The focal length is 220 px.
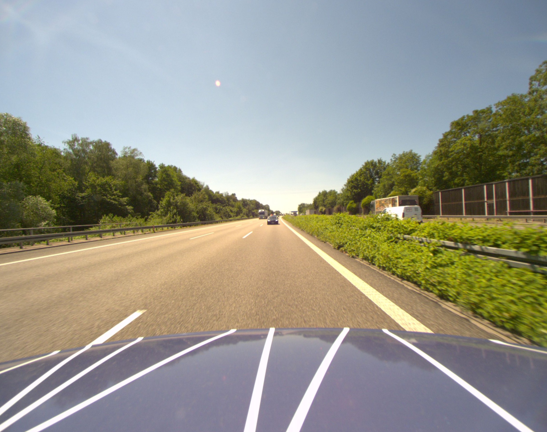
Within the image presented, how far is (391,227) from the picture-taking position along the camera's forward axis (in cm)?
797

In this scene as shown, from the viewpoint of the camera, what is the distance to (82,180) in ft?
145

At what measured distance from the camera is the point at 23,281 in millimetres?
6024

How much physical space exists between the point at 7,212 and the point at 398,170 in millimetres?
57337

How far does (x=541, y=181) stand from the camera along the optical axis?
65.0 feet

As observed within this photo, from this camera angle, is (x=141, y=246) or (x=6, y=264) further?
(x=141, y=246)

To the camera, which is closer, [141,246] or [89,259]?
[89,259]

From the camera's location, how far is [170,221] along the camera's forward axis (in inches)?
1343

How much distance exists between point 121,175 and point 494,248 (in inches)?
2869

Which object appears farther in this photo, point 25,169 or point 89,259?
point 25,169

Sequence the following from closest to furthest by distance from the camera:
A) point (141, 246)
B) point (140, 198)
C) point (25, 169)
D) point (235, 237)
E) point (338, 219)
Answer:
point (141, 246) < point (338, 219) < point (235, 237) < point (25, 169) < point (140, 198)

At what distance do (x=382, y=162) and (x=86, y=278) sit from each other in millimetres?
68392

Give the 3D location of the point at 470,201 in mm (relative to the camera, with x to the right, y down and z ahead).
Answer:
(24610, -1837, 27658)

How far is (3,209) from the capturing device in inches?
751

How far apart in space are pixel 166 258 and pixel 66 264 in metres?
3.46

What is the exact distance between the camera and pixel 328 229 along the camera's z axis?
14287 mm

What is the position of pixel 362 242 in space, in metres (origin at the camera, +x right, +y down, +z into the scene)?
(3.63, 1.10, 9.03)

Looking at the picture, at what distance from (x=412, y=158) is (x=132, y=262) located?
48.8 metres

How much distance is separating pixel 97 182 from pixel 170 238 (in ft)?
132

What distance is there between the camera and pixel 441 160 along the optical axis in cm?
3597

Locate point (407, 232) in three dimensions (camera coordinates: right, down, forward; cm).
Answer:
(432, 55, 713)

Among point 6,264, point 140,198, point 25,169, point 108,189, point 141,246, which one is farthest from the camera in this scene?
point 140,198

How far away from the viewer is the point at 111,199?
155 feet
